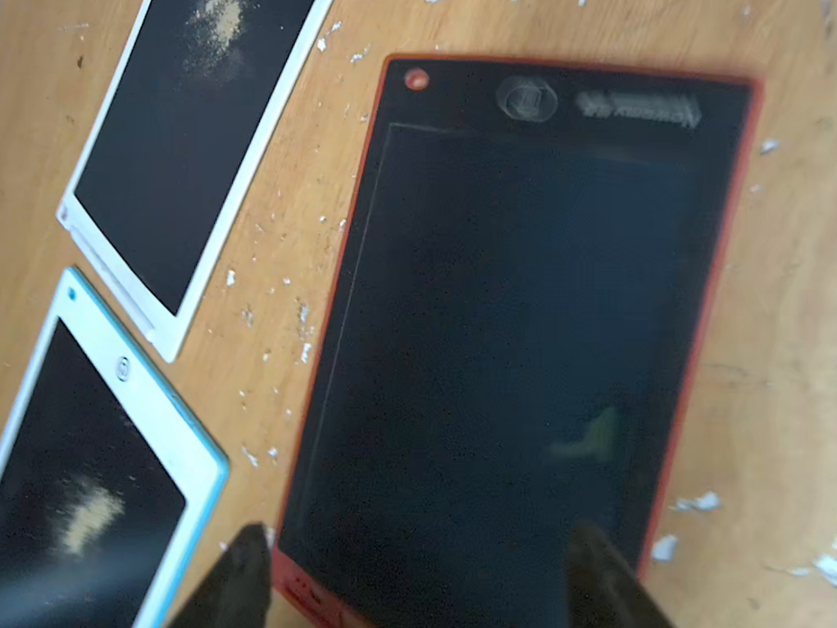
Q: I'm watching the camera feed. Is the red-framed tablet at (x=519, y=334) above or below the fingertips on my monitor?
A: above
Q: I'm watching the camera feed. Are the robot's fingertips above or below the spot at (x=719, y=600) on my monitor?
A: above
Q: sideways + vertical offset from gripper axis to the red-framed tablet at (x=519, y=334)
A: right 4.0 centimeters, then down 2.7 centimeters
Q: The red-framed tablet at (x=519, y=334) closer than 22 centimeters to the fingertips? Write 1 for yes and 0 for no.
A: 1
